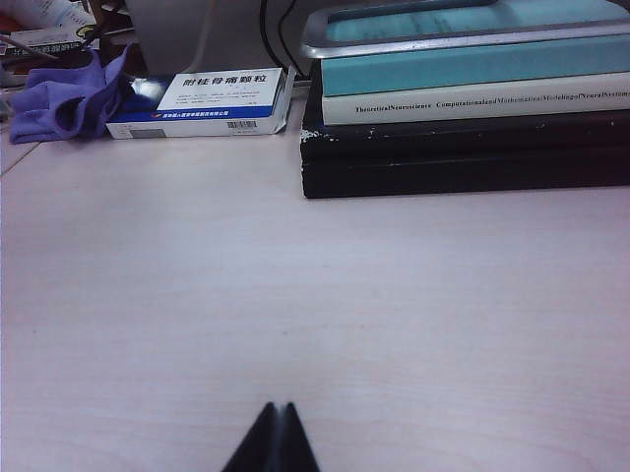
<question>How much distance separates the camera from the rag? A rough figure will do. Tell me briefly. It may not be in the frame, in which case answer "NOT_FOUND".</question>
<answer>Roughly 48cm from the viewpoint.</answer>
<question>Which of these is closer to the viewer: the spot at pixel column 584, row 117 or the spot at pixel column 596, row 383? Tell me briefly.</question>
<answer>Should be the spot at pixel column 596, row 383.</answer>
